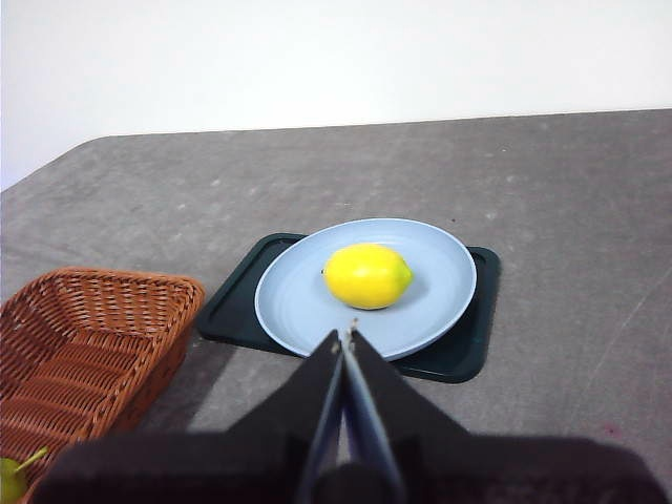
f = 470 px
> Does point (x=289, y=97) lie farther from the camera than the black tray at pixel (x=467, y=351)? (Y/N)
Y.
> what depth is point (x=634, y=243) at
Roughly 0.444 m.
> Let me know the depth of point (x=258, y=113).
Roughly 0.838 m.
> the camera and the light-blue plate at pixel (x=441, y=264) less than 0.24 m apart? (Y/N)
N.
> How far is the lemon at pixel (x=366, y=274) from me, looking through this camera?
Roughly 0.385 m.
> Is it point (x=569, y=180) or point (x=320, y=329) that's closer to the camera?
Point (x=320, y=329).
